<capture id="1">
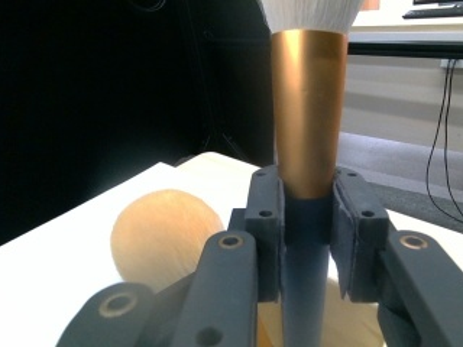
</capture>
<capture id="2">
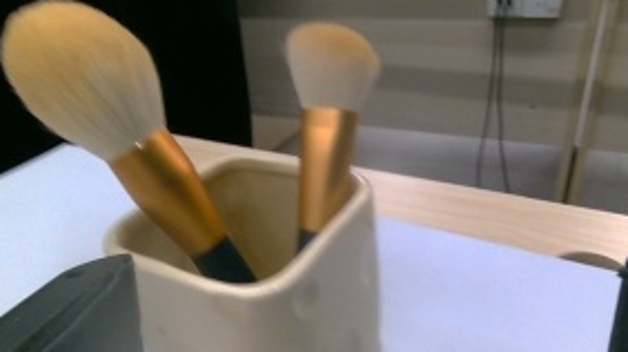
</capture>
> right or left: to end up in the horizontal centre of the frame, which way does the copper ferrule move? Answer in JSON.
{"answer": "right"}
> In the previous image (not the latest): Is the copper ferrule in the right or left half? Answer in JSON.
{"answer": "right"}
